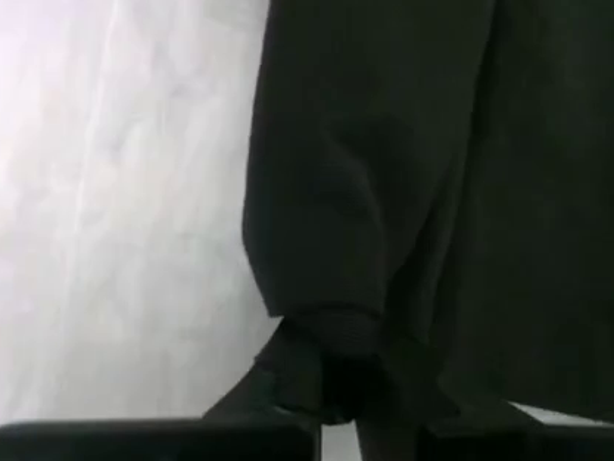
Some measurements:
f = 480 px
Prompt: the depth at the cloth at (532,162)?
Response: Roughly 14.3 cm.

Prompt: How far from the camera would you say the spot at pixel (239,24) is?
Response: It's 13.5 cm away.

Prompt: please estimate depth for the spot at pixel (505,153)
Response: Approximately 14.2 cm.

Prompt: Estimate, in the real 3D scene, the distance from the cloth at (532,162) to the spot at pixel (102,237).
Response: ~12.4 cm

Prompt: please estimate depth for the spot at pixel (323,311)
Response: 9.7 cm.

